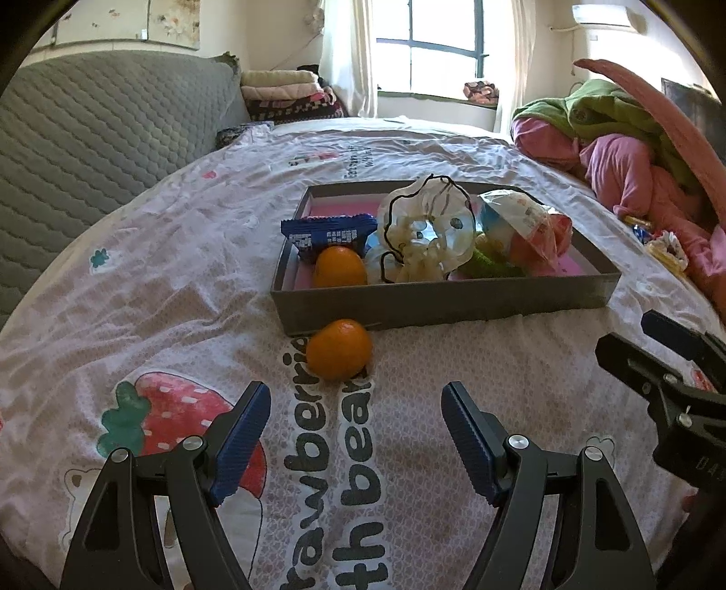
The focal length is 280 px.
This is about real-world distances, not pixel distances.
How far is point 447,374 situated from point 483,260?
100 mm

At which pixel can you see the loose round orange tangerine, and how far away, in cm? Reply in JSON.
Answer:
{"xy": [338, 348], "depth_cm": 14.8}

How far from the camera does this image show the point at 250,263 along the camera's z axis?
0.25 meters

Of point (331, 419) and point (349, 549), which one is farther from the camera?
point (331, 419)

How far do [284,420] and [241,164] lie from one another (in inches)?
23.43

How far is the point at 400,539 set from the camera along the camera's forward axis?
0.09m

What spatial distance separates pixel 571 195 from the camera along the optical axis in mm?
418

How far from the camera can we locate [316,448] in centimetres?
12.4

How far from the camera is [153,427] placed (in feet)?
0.39

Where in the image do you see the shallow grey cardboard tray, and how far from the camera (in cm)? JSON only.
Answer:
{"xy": [436, 304], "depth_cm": 17.8}

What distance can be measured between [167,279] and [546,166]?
1020 millimetres

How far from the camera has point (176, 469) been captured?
5.7 cm

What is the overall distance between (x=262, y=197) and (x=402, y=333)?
1.028 feet

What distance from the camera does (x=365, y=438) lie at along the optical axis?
12.9 cm

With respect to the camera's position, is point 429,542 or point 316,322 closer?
point 429,542

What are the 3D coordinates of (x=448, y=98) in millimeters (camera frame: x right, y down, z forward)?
(913, -2155, 2124)

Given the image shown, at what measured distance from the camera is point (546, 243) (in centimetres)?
16.1

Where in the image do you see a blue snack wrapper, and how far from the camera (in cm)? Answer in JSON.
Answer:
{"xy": [329, 232], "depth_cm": 19.4}

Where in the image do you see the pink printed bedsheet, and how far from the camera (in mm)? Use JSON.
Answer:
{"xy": [182, 291], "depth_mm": 213}

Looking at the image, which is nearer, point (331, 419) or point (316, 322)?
point (331, 419)

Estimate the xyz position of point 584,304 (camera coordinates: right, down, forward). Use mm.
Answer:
(198, -6, 188)
